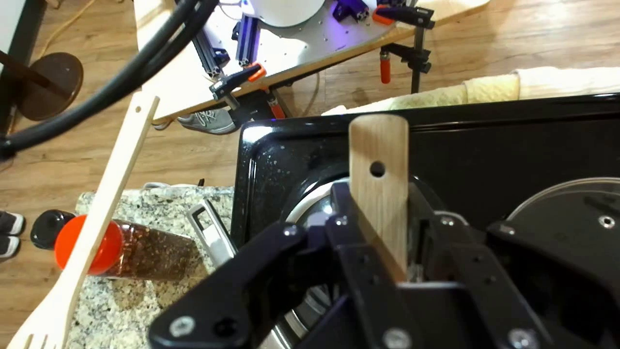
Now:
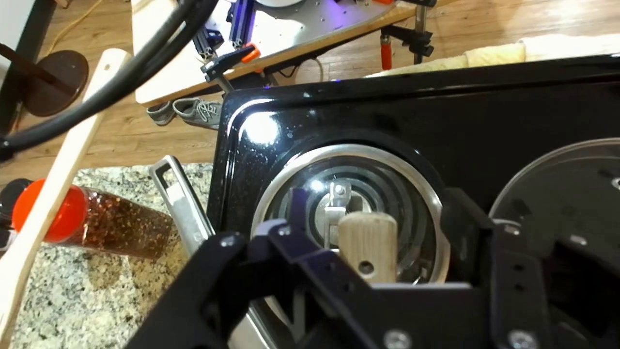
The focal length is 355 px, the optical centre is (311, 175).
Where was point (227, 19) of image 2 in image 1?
[233, 37]
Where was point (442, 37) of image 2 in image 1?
[436, 41]
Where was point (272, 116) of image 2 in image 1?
[287, 147]
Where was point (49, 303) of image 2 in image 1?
[76, 323]
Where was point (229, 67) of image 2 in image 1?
[237, 85]
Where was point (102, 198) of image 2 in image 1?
[134, 229]
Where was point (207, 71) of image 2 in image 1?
[216, 90]
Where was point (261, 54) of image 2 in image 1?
[267, 73]
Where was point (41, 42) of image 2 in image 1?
[34, 44]
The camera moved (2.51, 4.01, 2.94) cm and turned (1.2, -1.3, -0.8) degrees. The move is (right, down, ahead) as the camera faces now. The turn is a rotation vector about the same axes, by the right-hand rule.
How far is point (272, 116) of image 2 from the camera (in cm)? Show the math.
Match in image 1: (287, 147)
Lens distortion: small
Without the rotation = (287, 147) rotated by (-1.2, 1.3, 0.8) degrees = (295, 154)
Parallax in y = 154 - 116 = 38 px
Pixels from centre = 154 - 175 = -21 px
Depth = (focal length * move down - pixels from centre * move ahead) / parallax = (355 * 4.01 - (-21) * 2.94) / 38 = (1423.55 - (-61.74)) / 38 = 1485.29 / 38 = 39.1 cm
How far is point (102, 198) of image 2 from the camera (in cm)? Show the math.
Match in image 1: (134, 229)
Lens distortion: small
Without the rotation = (134, 229) rotated by (-1.2, 1.3, 0.8) degrees = (143, 234)
Parallax in x = 143 - 102 = 41 px
Pixels from centre = 143 - 311 = -168 px
Depth = (focal length * move right - pixels from centre * move ahead) / parallax = (355 * 2.51 - (-168) * 2.94) / 41 = (891.05 - (-493.92)) / 41 = 1384.97 / 41 = 33.8 cm
